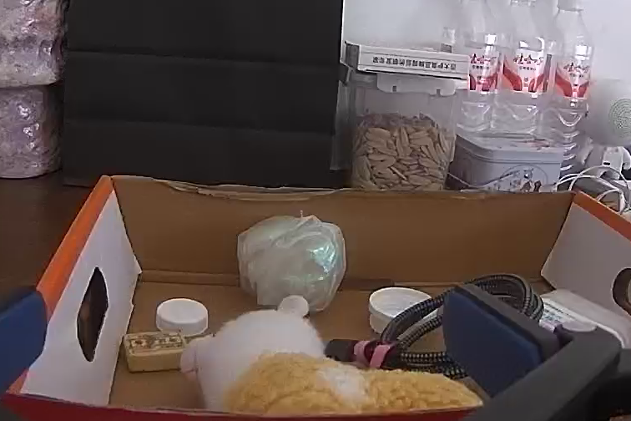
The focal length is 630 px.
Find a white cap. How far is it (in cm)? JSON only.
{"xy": [177, 316], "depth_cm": 34.3}
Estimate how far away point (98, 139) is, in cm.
58.5
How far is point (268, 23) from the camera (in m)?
0.565
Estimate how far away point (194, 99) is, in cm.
57.9
